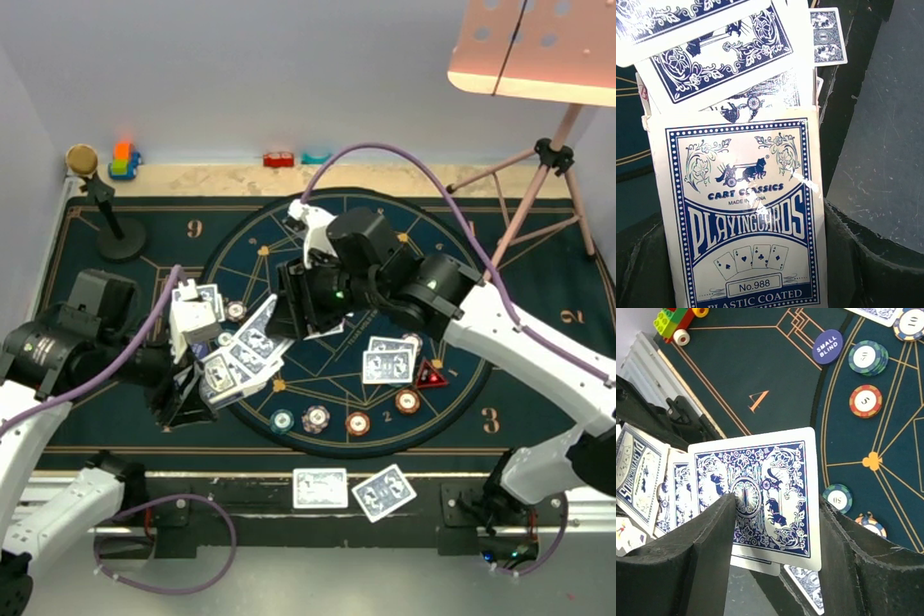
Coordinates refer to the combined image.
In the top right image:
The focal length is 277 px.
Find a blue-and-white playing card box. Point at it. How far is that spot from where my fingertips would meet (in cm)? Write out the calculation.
Where the fingertips would meet: at (754, 201), depth ~ 14.8 cm
Blue-and-white playing card box: at (743, 212), depth ~ 10.6 cm
Ahead = object depth - fingertip depth = 10.6 - 14.8 = -4.2 cm
Right of the fingertips ~ -0.2 cm
Down from the fingertips ~ -0.3 cm
Straight-line distance = sqrt(ahead**2 + right**2 + down**2) = sqrt((-4.2)**2 + (-0.2)**2 + (-0.3)**2) = 4.2 cm
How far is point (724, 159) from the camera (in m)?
0.102
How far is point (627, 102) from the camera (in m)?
0.321
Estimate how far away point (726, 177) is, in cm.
10.3
